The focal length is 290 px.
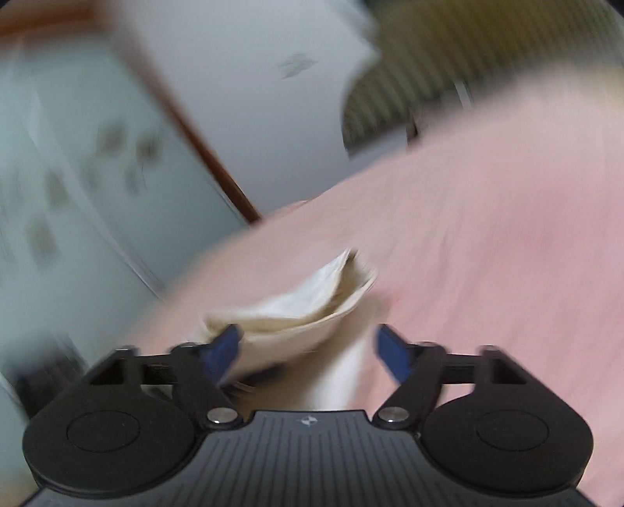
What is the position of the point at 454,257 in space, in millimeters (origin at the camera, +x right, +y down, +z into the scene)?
(142, -7, 263)

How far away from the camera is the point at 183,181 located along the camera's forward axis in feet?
5.055

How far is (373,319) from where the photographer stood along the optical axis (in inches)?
9.27

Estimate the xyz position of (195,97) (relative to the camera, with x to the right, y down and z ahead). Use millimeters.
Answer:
(-703, -1031, 1503)

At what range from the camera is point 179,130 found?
1600 millimetres

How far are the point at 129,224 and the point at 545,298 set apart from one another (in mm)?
1450

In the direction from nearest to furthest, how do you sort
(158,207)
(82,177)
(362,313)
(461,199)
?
(362,313)
(461,199)
(82,177)
(158,207)

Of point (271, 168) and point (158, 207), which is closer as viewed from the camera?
point (158, 207)

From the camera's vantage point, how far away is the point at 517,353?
0.485 feet

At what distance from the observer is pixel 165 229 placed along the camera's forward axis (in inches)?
52.98

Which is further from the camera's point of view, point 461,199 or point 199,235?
point 199,235

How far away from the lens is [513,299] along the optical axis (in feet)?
0.593

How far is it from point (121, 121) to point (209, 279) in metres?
1.245

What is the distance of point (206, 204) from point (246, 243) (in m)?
0.958

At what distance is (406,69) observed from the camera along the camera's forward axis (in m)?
1.089

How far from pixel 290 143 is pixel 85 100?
1.247 meters

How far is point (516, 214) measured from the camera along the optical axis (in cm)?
24.2

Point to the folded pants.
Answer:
(296, 308)

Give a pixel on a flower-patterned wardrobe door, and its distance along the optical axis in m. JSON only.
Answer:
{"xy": [78, 176], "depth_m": 0.996}
